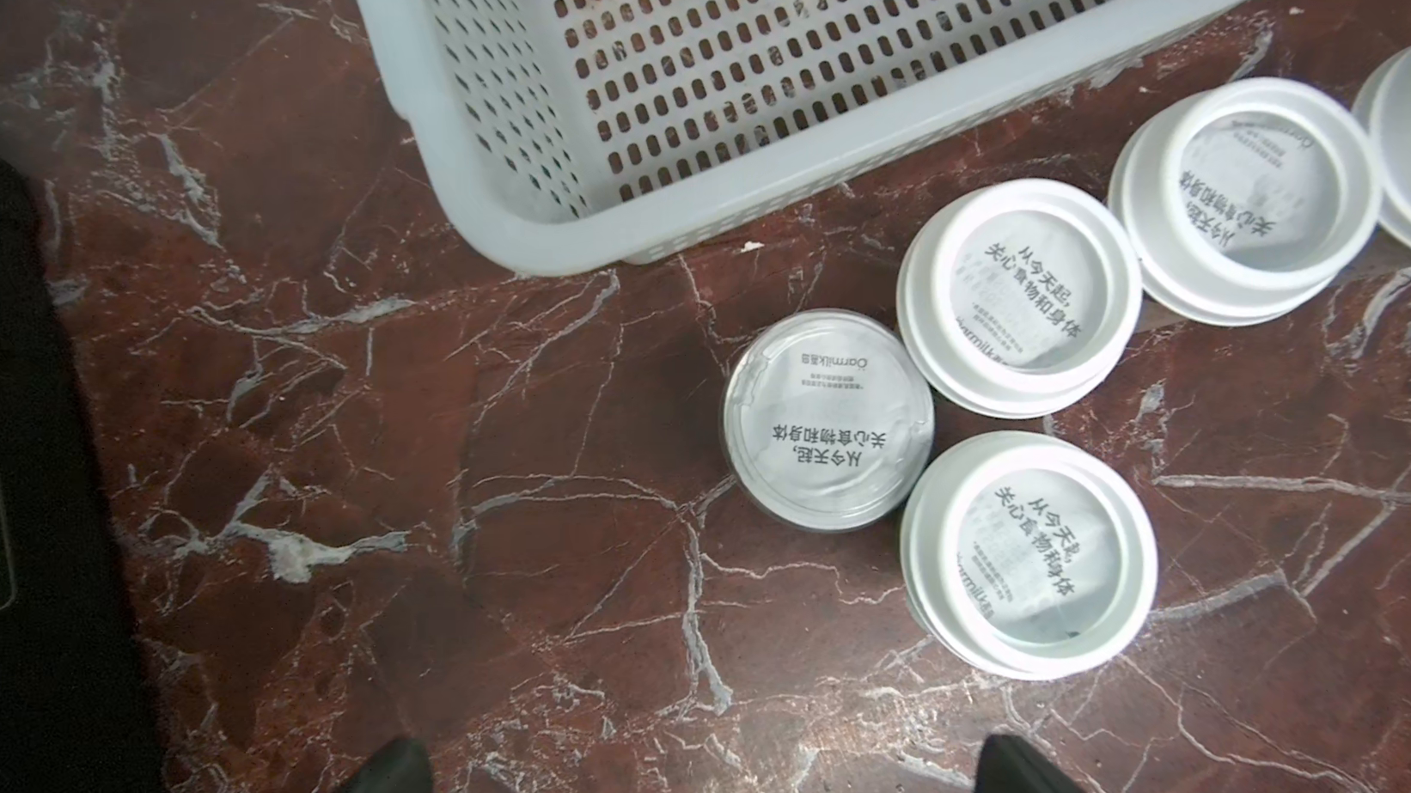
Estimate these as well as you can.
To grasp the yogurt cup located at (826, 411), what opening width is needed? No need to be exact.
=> 7 cm
